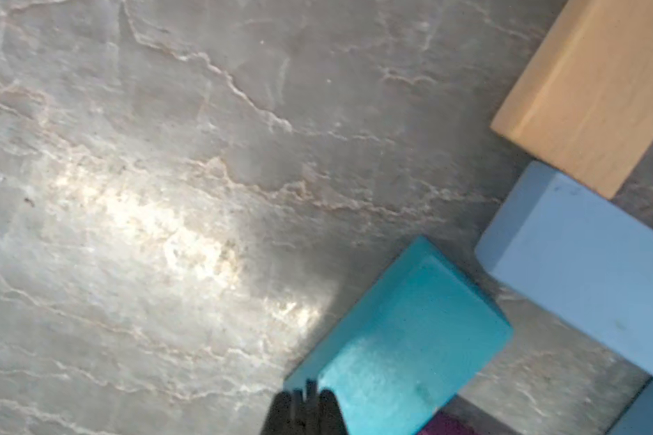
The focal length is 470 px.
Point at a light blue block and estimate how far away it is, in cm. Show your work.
Position in the image: (421, 331)
Edge pixels: (350, 312), (442, 404)
Apparent size = sqrt((442 - 350)^2 + (404 - 312)^2) = 130 px
Real size: about 3.2 cm
Depth = focal length * real size / apparent size = 470 * 3.2 / 130 = 11.6 cm
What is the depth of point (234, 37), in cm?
12.3
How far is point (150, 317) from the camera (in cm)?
13.9
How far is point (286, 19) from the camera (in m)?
0.122
